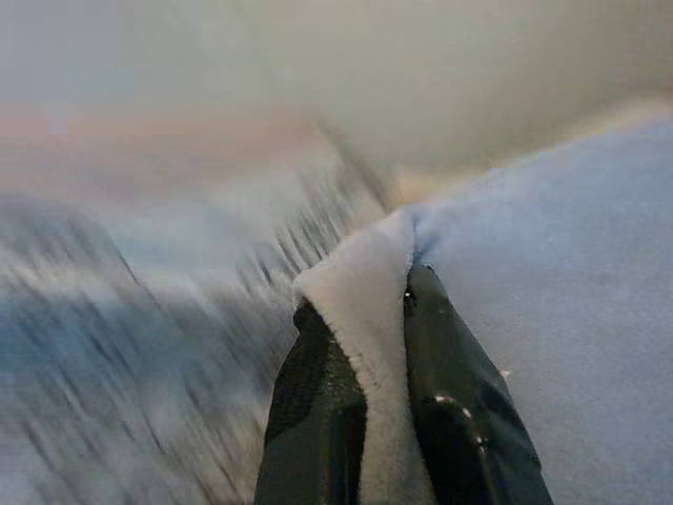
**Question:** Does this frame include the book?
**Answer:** Nope

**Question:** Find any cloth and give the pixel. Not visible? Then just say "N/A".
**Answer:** column 547, row 316

